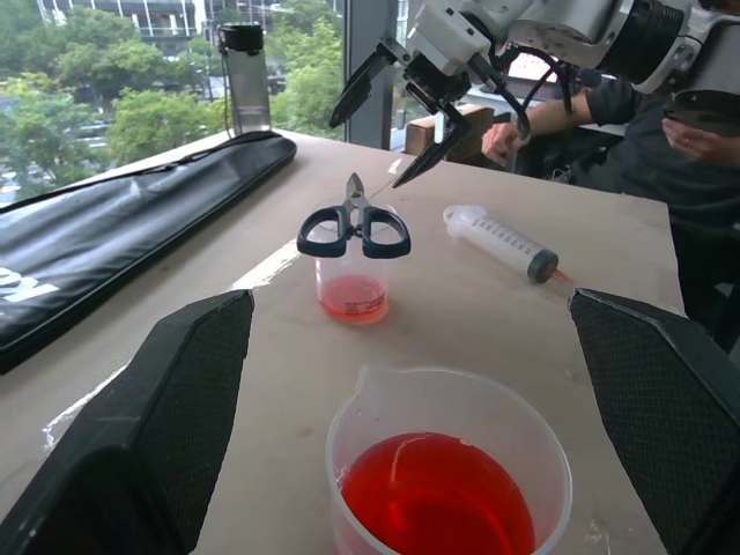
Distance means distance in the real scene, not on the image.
straight-line distance the spot at pixel (118, 289) to the spot at pixel (544, 259): 39cm
distance to the spot at pixel (544, 259) minus distance to the spot at pixel (646, 434): 37cm
distance from camera to the spot at pixel (282, 193): 62cm
3D dist the spot at pixel (578, 177) to the spot at pixel (282, 193): 69cm
camera-to-spot at pixel (118, 289) distance: 41cm
the spot at pixel (183, 513) camera distance: 7cm
camera depth of the spot at pixel (578, 177): 99cm
spatial distance the spot at pixel (330, 187) to the spot at pixel (183, 513): 60cm
